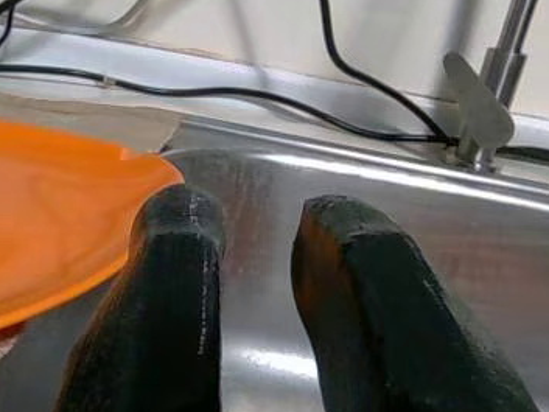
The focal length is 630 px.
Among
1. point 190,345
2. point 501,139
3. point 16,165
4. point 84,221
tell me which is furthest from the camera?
point 501,139

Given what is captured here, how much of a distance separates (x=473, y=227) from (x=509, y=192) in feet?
0.117

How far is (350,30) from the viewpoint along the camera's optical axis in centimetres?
51.5

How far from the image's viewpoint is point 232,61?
0.528 m

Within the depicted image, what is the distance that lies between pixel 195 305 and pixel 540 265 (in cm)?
44.5

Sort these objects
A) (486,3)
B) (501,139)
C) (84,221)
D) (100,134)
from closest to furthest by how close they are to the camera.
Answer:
(84,221) < (100,134) < (501,139) < (486,3)

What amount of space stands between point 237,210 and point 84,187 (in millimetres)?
178

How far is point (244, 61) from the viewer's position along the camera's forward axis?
52.9cm

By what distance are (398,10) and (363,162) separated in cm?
14.4

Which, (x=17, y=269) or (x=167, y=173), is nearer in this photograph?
(x=17, y=269)

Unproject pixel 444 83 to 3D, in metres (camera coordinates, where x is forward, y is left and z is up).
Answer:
(0.531, -0.141, 0.104)

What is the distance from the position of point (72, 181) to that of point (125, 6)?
0.287m

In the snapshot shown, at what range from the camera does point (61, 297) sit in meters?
0.183

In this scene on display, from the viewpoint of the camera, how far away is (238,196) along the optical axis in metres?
0.435

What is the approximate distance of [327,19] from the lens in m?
0.428

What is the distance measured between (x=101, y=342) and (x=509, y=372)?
0.042 meters

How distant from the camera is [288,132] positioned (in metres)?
0.490

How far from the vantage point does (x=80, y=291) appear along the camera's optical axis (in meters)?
0.187

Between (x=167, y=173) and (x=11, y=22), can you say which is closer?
(x=167, y=173)

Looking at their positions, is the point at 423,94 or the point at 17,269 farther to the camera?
the point at 423,94

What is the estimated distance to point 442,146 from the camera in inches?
20.31

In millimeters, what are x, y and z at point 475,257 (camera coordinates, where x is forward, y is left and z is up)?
(468, -143, -36)

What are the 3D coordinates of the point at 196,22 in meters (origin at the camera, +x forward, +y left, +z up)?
(0.516, 0.067, 0.157)
